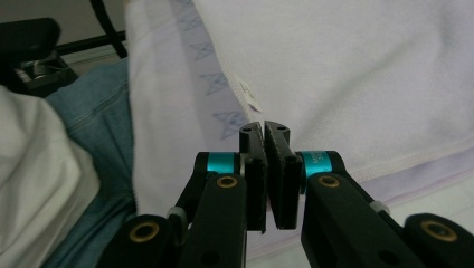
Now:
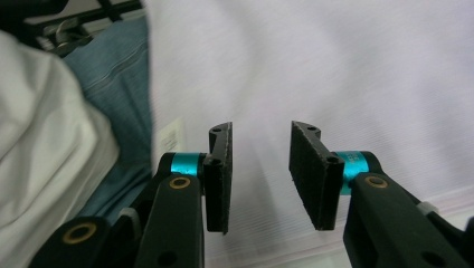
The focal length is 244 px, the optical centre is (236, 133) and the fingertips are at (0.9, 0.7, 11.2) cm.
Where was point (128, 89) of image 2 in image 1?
[108, 126]
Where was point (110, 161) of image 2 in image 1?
[91, 193]
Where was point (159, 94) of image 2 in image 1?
[140, 125]
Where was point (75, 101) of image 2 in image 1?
[60, 139]
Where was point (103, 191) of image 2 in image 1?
[84, 221]
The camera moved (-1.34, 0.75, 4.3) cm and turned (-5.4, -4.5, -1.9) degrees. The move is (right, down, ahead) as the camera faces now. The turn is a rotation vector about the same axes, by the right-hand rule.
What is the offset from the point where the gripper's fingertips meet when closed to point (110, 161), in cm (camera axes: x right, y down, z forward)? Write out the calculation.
Match in image 1: (91, 193)
Lens distortion: small
With the camera's turn undone = (91, 193) rotated by (5.4, 4.5, 1.9) degrees = (117, 163)
Disparity in x = 117 − 110 = 7 px, too small to triangulate
Estimated depth ≈ 26.3 cm
Right of the camera = (x − centre x) × depth / focal length = (110 − 236) × 26.3 / 244 = -13.6 cm
Down from the camera = (y − centre y) × depth / focal length = (161 − 133) × 26.3 / 244 = 3.0 cm
Offset = (right, down, depth) − fingertips = (-13.6, 3.0, 26.3) − (0.9, 0.7, 11.2) = (-14.5, 2.3, 15.1) cm
Between the fingers? no
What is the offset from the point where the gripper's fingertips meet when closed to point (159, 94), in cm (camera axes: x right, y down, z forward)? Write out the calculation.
Match in image 1: (140, 125)
Lens distortion: small
With the camera's turn undone = (140, 125) rotated by (5.4, 4.5, 1.9) degrees = (162, 100)
Disparity in y = 100 − 94 = 6 px, too small to triangulate
Estimated depth ≈ 17.1 cm
Right of the camera = (x − centre x) × depth / focal length = (159 − 236) × 17.1 / 244 = -5.4 cm
Down from the camera = (y − centre y) × depth / focal length = (94 − 133) × 17.1 / 244 = -2.7 cm
Offset = (right, down, depth) − fingertips = (-5.4, -2.7, 17.1) − (0.9, 0.7, 11.2) = (-6.3, -3.4, 5.9) cm
Between the fingers? no
